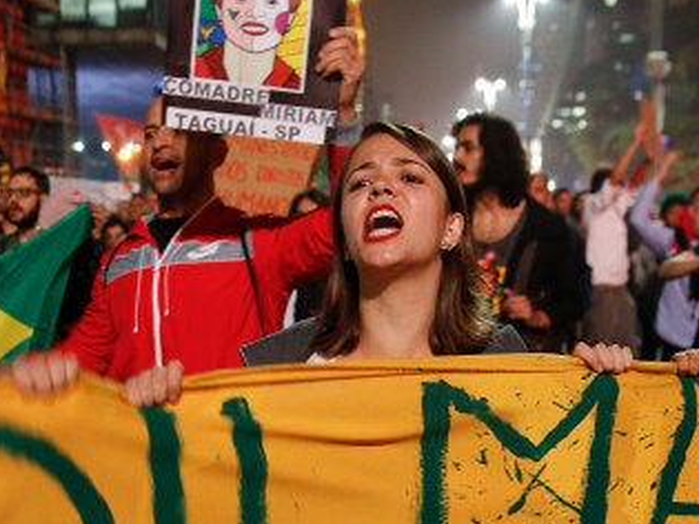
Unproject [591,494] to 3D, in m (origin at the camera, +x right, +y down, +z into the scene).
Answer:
(0.53, 0.51, 2.11)

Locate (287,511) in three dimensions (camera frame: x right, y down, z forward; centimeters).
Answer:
(-13, 53, 200)

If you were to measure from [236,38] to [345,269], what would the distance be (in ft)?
2.63

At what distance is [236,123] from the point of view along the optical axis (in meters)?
2.83

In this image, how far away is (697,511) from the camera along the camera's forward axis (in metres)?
2.12

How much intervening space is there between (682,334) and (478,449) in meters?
3.89

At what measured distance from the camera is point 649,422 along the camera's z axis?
214cm

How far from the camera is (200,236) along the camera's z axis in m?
2.97

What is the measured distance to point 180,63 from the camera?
111 inches

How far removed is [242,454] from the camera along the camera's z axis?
6.52 feet

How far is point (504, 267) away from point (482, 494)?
2521mm

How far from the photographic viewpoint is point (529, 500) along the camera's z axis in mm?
2094

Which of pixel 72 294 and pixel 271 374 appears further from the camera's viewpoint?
pixel 72 294

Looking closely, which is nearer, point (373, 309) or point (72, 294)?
point (373, 309)

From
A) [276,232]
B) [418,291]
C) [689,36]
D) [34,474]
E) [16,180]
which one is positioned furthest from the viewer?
[689,36]

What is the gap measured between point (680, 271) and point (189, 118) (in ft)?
11.7

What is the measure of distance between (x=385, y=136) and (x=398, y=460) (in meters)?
0.89

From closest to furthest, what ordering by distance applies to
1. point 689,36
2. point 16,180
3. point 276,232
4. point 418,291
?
1. point 418,291
2. point 276,232
3. point 16,180
4. point 689,36

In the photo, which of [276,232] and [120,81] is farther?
[120,81]

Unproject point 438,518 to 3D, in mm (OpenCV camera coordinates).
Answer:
(189, 551, 2059)

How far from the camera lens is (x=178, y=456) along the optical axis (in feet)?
6.41

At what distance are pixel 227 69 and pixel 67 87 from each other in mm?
36124

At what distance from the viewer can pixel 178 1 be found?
2817mm
